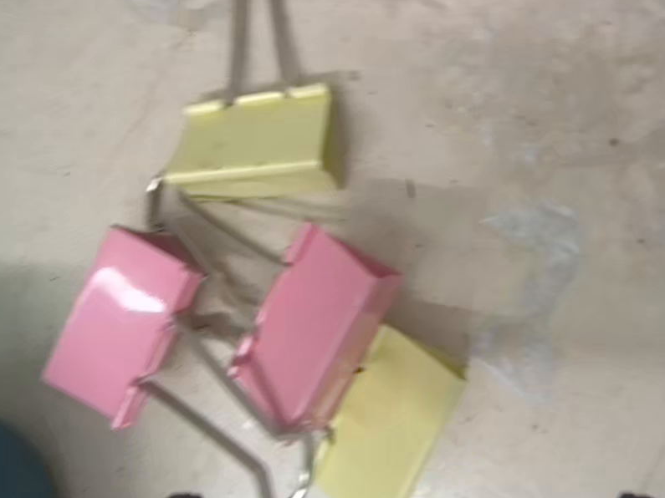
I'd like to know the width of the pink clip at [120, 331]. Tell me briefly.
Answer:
It measures about 33 millimeters.
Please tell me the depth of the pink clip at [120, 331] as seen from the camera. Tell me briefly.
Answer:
Its depth is about 176 millimeters.
